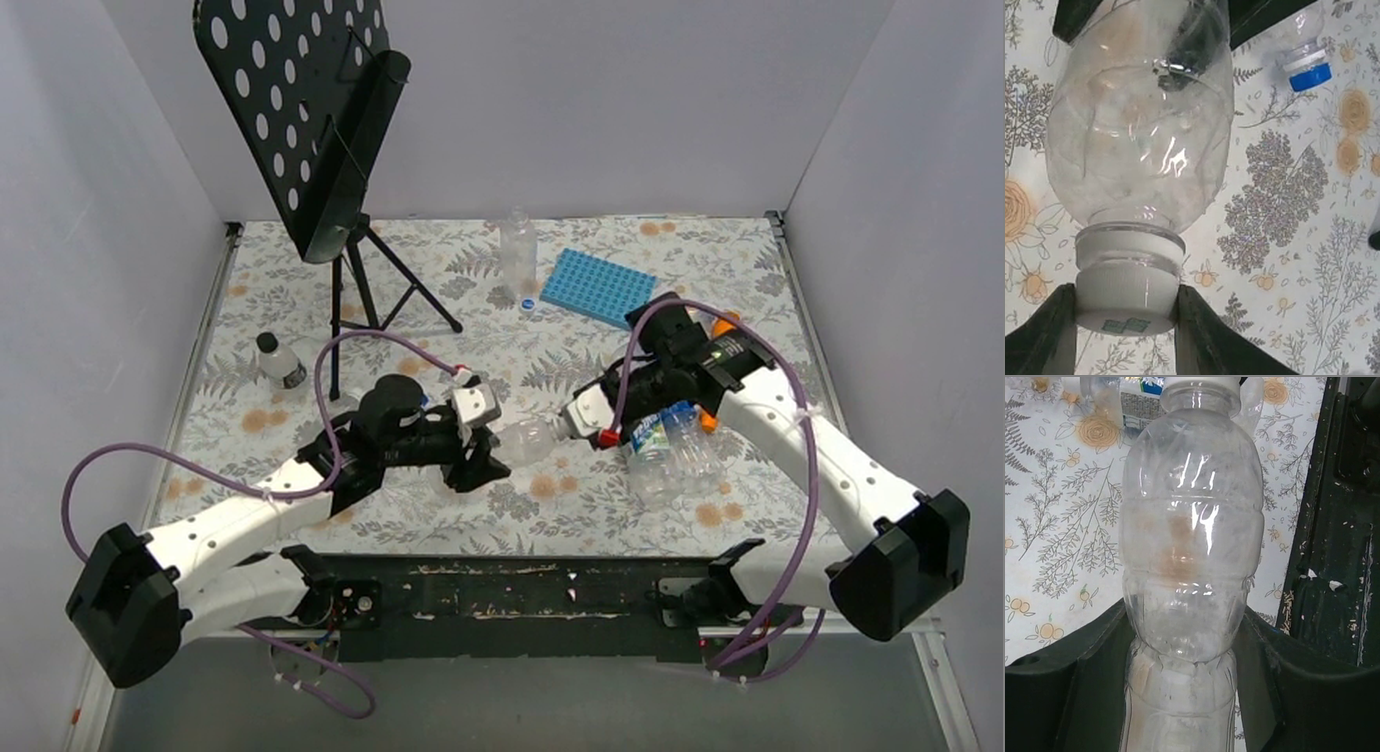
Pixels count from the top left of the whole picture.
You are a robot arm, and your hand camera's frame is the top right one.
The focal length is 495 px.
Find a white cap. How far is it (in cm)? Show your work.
Position in the image: (1129, 290)
Edge pixels: (1127, 335), (1130, 225)
Size in the image = √((1130 − 1127)² + (335 − 225)²) = 110 px
Actual size ≈ 3.1 cm
Depth = focal length × actual size ÷ size in the image = 495 × 3.1 ÷ 110 = 13.9 cm
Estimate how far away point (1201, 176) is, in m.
0.147
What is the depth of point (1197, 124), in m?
0.142
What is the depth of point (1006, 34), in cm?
31.2
